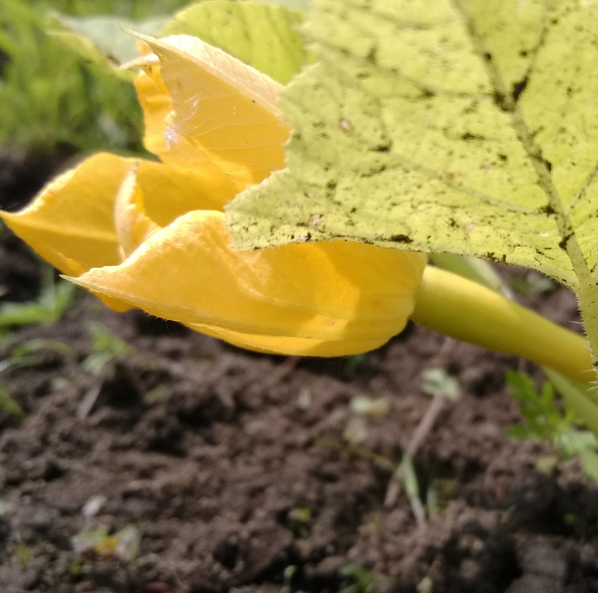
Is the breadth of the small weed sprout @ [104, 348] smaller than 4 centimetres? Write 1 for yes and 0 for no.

1

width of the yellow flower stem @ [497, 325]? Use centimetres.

1.5 centimetres

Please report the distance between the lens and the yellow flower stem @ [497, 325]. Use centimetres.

26.9 centimetres

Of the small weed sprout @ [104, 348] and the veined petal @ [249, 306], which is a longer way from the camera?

the small weed sprout

